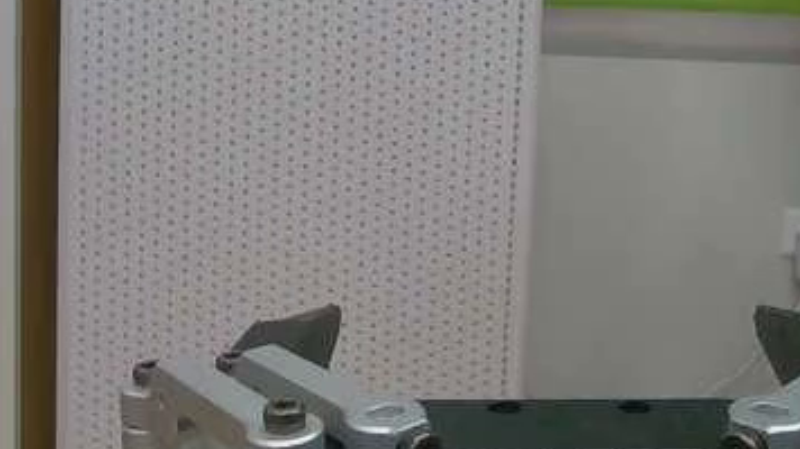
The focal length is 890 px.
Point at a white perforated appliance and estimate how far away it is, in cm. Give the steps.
Pixel: (302, 111)
Opposite edges: (62, 130), (534, 146)
Span in the image = √((534 - 62)² + (146 - 130)²) = 472 px
True span ≈ 54.6 cm
Distance from the camera = focal length × true span / span in the image = 890 × 54.6 / 472 = 103.0 cm
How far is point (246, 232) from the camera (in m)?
1.029
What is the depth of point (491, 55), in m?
1.022
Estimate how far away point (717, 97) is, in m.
1.559
